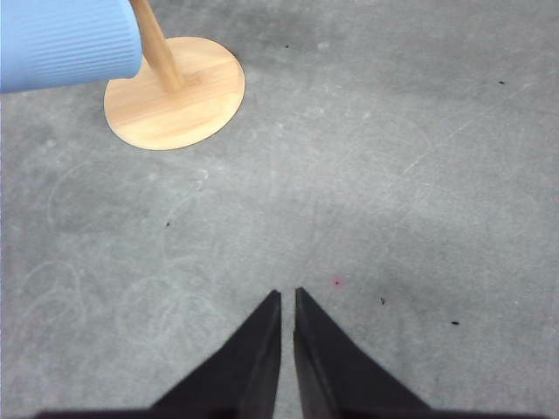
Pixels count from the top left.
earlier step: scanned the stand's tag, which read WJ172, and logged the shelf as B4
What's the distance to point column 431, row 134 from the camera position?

36.8 centimeters

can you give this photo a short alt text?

a gripper points over a worn grey surface, with a light blue rounded object and a stand with a round base in the upper left corner.

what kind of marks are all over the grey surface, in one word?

scuffs

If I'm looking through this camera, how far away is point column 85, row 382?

29.6 centimeters

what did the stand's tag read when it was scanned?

it read WJ172

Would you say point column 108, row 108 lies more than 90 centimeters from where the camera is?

no

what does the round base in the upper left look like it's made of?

it looks like it's made of light wood.

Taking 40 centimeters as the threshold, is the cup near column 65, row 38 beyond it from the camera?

no

